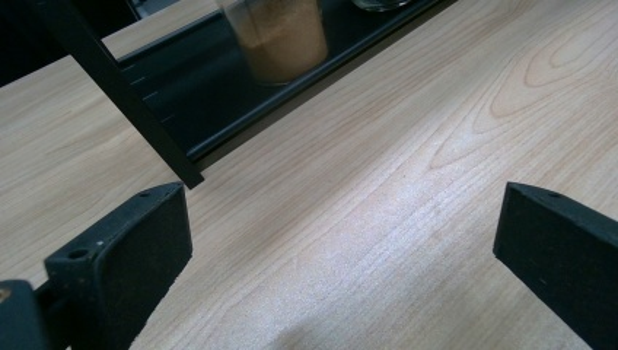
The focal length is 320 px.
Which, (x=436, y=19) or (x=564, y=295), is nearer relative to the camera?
(x=564, y=295)

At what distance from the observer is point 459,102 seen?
0.137 m

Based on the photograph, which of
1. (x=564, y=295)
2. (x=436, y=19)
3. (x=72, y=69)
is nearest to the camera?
(x=564, y=295)

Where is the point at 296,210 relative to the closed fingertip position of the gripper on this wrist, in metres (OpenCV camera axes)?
(-0.014, 0.006, 0.004)

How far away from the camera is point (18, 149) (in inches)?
7.95

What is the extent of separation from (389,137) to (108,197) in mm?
132

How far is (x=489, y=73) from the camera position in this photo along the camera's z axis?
0.146 metres

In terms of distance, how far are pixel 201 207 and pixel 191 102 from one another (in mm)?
67

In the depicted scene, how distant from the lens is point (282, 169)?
0.442 ft

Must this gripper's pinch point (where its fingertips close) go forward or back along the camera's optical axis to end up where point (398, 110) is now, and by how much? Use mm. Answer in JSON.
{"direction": "forward", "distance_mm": 30}

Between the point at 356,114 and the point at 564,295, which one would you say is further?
the point at 356,114

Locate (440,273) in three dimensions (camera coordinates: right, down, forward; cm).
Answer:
(3.8, 2.8, 9.0)

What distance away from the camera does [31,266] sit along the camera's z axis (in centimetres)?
13.0

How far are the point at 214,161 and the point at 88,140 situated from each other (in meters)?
0.099

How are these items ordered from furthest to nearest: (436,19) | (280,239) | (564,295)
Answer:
(436,19)
(280,239)
(564,295)

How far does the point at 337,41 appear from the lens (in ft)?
0.591

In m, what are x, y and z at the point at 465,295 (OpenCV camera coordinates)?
(0.042, 0.032, 0.085)

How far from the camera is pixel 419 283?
0.090 meters

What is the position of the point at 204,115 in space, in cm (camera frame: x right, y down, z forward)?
(-5.2, -3.0, 15.7)

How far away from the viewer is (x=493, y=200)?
4.01 inches

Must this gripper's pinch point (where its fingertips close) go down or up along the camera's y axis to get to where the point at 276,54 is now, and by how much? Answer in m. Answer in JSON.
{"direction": "up", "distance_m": 0.065}

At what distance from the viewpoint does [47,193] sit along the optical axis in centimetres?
16.2

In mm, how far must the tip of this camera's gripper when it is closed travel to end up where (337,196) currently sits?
5

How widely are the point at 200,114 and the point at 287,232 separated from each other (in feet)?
0.274

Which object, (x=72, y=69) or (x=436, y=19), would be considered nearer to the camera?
(x=436, y=19)

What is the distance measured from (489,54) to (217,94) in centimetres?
13.9

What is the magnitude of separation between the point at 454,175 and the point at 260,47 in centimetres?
10.3
